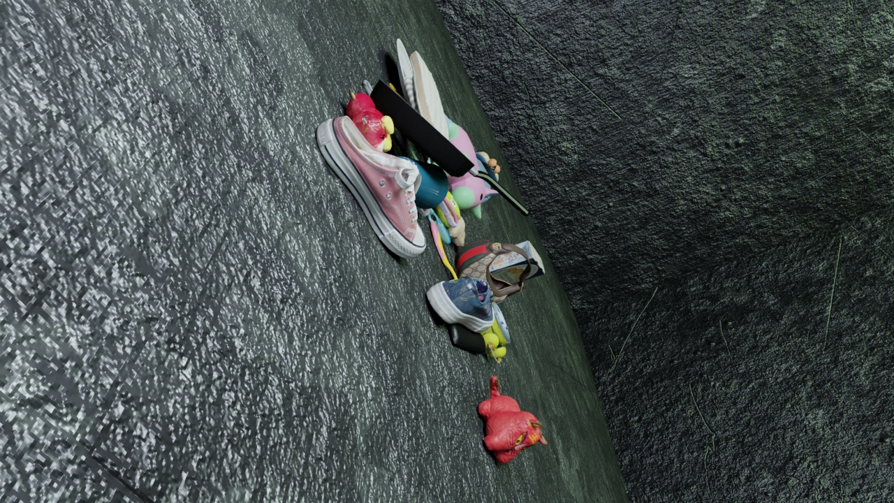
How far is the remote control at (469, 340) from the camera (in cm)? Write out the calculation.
Opposite edges: (448, 331), (485, 346)
Physical size across the line of sight ≈ 6.8 cm
Size in pixels = √((485 − 448)² + (346 − 331)²) = 40 px
Focal length ≈ 640 px
Distance from the camera = focal length × physical size / size in pixels = 640 × 6.8 / 40 = 108.8 cm
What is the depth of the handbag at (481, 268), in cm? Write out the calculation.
Opposite edges: (456, 269), (531, 270)
Physical size across the line of sight ≈ 14.1 cm
Size in pixels = √((531 − 456)² + (270 − 269)²) = 75 px
Distance from the camera = focal length × physical size / size in pixels = 640 × 14.1 / 75 = 120.3 cm
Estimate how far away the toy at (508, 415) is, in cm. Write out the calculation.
Opposite edges: (491, 377), (525, 448)
Physical size across the line of sight ≈ 12.6 cm
Size in pixels = √((525 − 491)² + (448 − 377)²) = 79 px
Distance from the camera = focal length × physical size / size in pixels = 640 × 12.6 / 79 = 102.1 cm
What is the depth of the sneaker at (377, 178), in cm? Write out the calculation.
Opposite edges: (331, 118), (423, 251)
Physical size across the line of sight ≈ 21.5 cm
Size in pixels = √((423 − 331)² + (251 − 118)²) = 162 px
Distance from the camera = focal length × physical size / size in pixels = 640 × 21.5 / 162 = 84.9 cm
